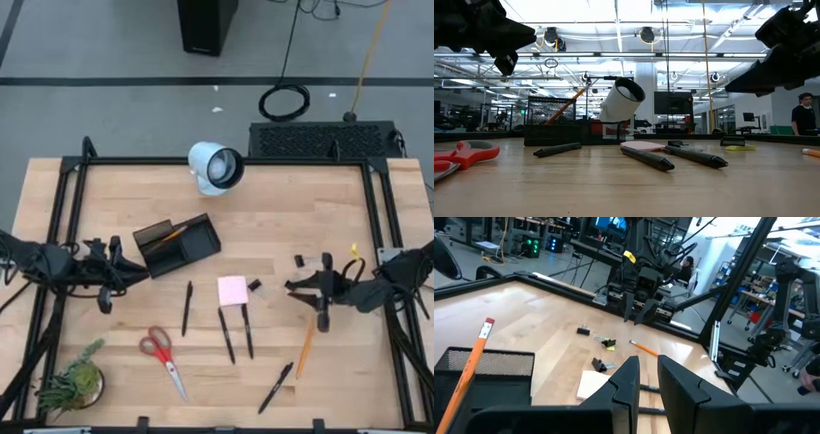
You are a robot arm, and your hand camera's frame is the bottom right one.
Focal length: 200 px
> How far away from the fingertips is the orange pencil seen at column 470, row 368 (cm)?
15 centimeters
